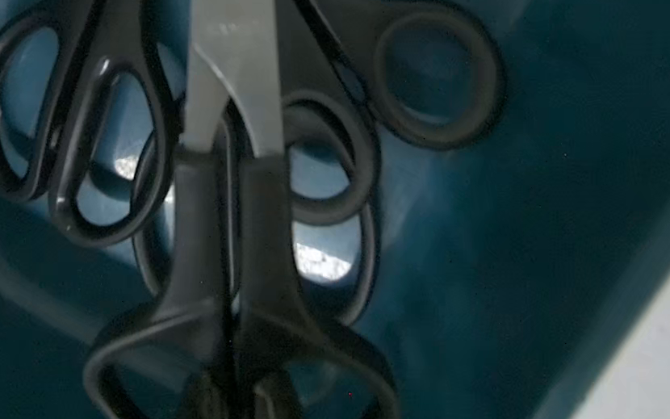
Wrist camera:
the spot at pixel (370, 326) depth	17.6 centimeters
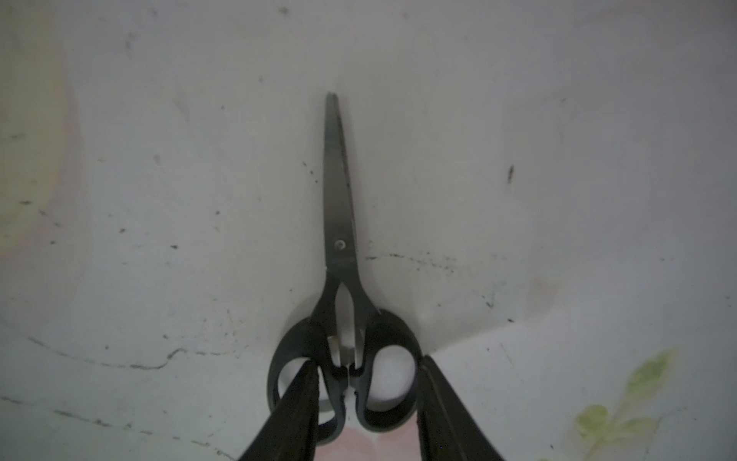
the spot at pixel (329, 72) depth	7.0 centimeters
